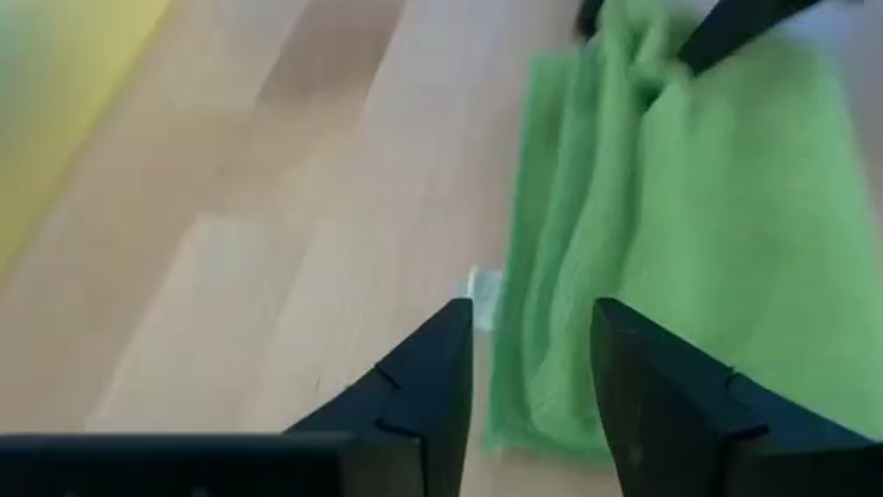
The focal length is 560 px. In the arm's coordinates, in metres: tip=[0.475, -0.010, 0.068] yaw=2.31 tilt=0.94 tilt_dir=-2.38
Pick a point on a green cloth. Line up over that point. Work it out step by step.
Green cloth: pixel (692, 214)
Spot straight below the gripper: (524, 422)
Gap right in the image ≈ 0.054 m
Gap up in the image ≈ 0.055 m
Image right, in the arm's axes = (cos(yaw), sin(yaw)) = (cos(2.31), sin(2.31)) = (-0.674, 0.739)
Image up, in the arm's axes = (-sin(yaw), cos(yaw)) = (-0.739, -0.674)
Move = gap right * image right + gap up * image up = 0.054 * (-0.674, 0.739) + 0.055 * (-0.739, -0.674) = (-0.077, 0.003) m
Target = tip + move = (0.475, -0.010) + (-0.077, 0.003) = (0.398, -0.007) m
Length of the move = sqrt((-0.077)^2 + 0.003^2) = 0.077 m
Lined up before moving (within 0.02 m)? 0.077 >= 0.02, so no
